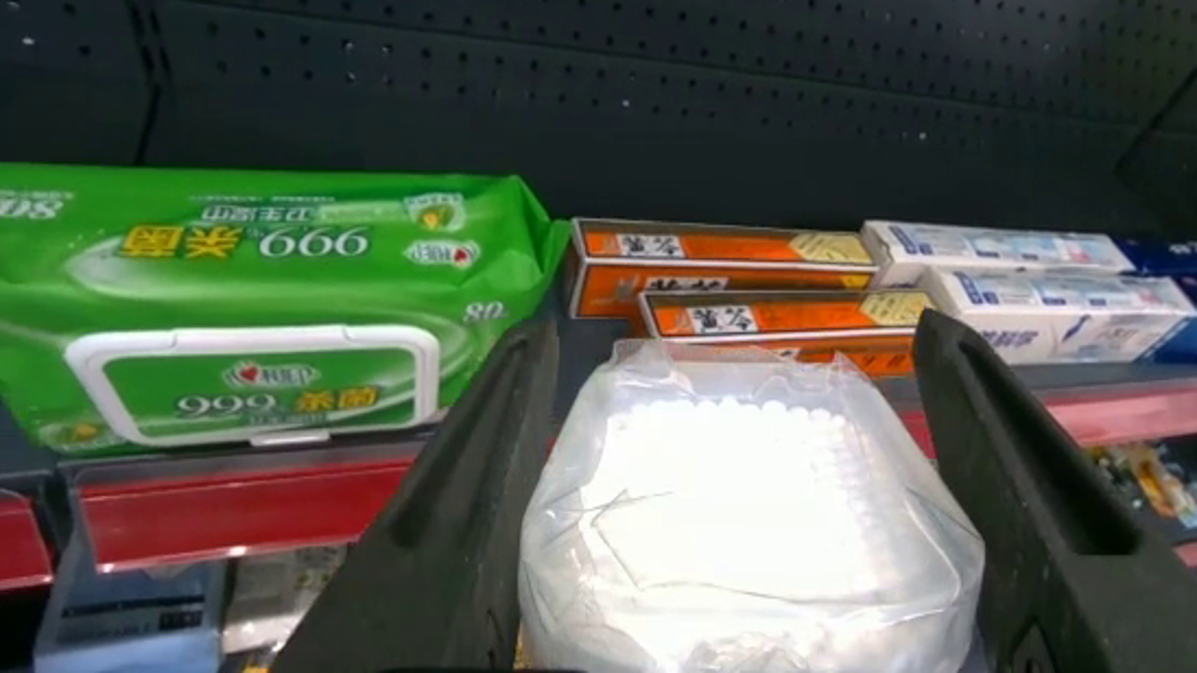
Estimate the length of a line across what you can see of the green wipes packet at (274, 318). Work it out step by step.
Physical span ≈ 10.1 cm
Endpoints: (274, 173), (274, 433)
Apparent span = 433 − 173 = 260 px
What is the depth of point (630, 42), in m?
0.524
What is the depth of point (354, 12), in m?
0.461
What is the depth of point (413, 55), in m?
0.490
